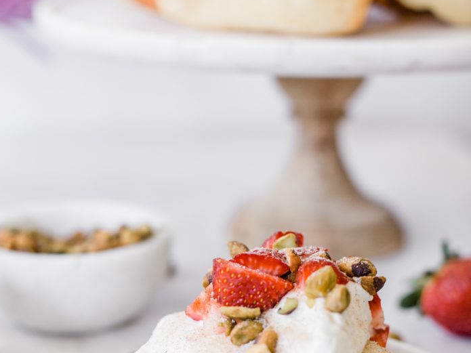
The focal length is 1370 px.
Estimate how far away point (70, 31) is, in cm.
67.7
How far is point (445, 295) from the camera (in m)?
0.624
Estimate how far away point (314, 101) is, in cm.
74.5
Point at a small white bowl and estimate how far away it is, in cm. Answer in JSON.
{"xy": [69, 274], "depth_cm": 60.4}
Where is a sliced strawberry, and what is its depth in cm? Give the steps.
Location: (246, 286)
Edge pixels: (213, 278), (287, 293)
Span in the image = √((287 − 213)² + (293 − 278)²) = 76 px
Actual span ≈ 2.7 cm
Distance from the camera = focal length × actual span ÷ span in the image = 1370 × 2.7 ÷ 76 = 48.7 cm
